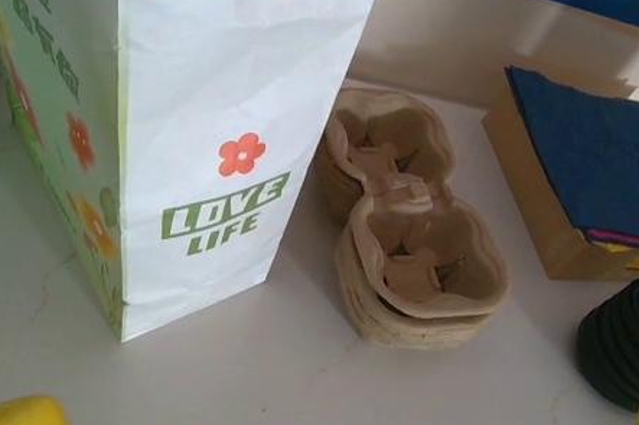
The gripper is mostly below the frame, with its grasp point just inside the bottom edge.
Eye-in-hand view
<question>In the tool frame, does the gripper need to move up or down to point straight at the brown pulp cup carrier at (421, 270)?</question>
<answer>down</answer>
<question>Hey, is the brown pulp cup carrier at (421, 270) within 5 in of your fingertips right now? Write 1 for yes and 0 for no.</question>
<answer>0</answer>
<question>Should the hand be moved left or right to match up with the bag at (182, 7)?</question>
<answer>left</answer>
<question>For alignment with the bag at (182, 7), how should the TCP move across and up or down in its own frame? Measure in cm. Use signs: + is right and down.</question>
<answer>[-5.6, -5.2]</answer>
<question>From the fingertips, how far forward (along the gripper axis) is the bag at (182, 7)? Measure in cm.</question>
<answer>13.1</answer>
